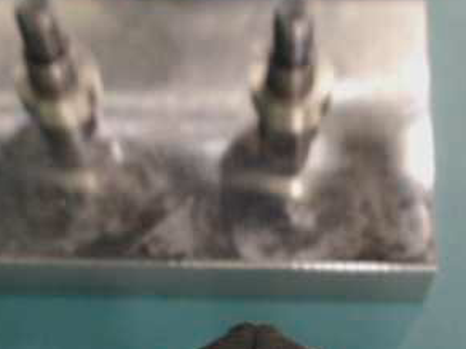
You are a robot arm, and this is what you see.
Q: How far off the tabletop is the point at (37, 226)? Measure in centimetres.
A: Approx. 2.4 centimeters.
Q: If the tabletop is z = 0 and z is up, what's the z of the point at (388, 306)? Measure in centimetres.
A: Approx. 0.0 centimeters.
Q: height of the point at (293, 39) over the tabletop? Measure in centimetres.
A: Approx. 7.3 centimeters.
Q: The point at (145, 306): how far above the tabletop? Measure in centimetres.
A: Approx. 0.0 centimeters.
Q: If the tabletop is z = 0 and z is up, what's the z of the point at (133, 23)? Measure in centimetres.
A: Approx. 2.3 centimeters.
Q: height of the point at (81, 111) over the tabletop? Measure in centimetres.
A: Approx. 3.9 centimeters.
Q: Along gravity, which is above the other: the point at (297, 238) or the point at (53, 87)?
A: The point at (53, 87).
